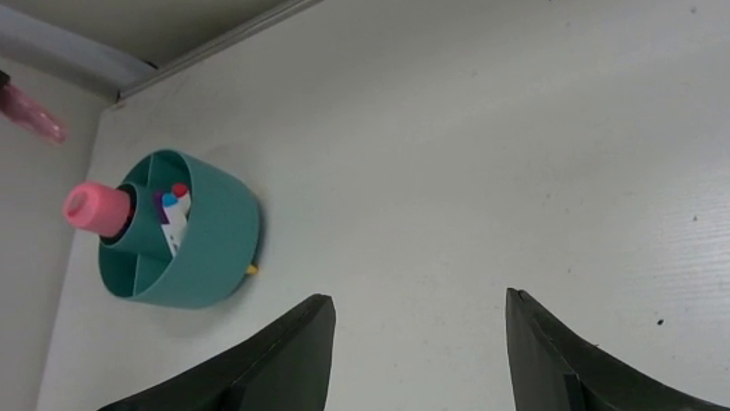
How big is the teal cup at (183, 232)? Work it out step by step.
Real size ~ 13.2 cm
Endpoints: (158, 305), (207, 165)
Apparent size = sqrt((207 - 158)**2 + (305 - 165)**2) = 148 px
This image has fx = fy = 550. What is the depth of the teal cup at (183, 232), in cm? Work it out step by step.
Distance from the camera = focal length * real size / apparent size = 550 * 13.2 / 148 = 49.1 cm
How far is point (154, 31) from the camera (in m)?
0.805
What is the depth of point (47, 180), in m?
0.781
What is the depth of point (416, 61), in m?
0.512
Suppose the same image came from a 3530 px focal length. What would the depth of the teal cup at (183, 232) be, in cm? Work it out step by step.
Distance from the camera = focal length * real size / apparent size = 3530 * 13.2 / 148 = 314.8 cm
